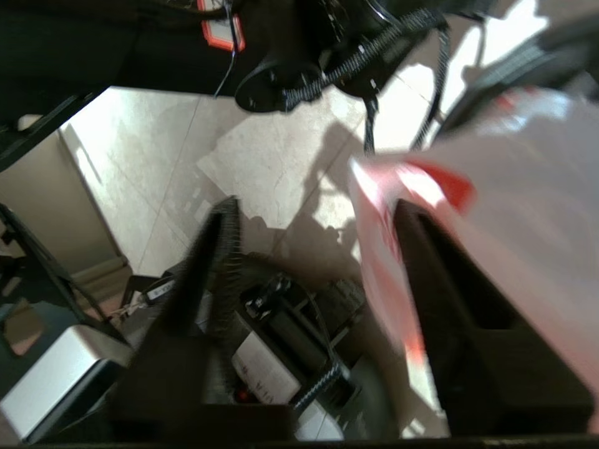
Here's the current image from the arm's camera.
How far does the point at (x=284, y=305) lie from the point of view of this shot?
~53.3 centimeters.
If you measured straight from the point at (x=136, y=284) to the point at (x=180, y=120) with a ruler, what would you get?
~34.8 centimeters.
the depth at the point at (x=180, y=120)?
~82.9 centimeters.
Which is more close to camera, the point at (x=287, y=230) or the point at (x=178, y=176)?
The point at (x=287, y=230).
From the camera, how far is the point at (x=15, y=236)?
~48.0 centimeters.
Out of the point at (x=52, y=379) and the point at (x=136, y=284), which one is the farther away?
The point at (x=136, y=284).
